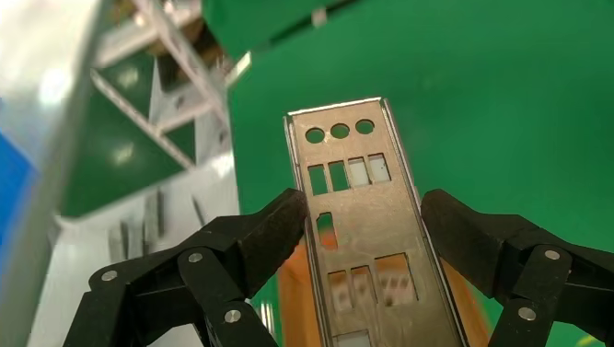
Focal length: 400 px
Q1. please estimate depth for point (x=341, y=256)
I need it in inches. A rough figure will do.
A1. about 6 inches

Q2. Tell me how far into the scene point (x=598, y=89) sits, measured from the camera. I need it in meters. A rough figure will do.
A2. about 0.44 meters

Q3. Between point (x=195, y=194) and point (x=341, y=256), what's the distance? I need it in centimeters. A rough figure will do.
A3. about 61 centimeters

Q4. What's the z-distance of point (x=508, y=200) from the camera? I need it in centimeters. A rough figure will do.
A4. about 41 centimeters

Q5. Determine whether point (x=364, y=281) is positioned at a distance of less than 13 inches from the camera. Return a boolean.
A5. true

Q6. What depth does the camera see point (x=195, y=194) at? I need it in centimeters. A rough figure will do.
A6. about 73 centimeters

